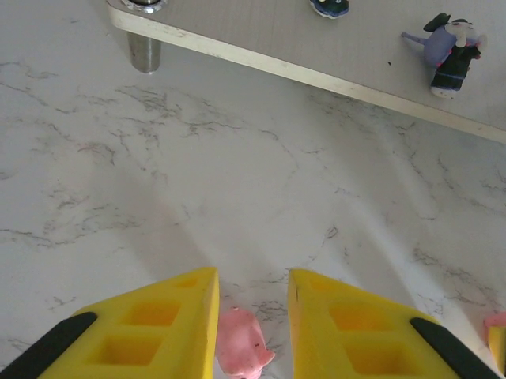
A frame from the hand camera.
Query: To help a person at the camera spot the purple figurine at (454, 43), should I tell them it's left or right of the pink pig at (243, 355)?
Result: Right
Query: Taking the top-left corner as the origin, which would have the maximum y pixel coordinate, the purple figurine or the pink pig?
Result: The pink pig
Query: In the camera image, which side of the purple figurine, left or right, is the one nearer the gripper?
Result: Left
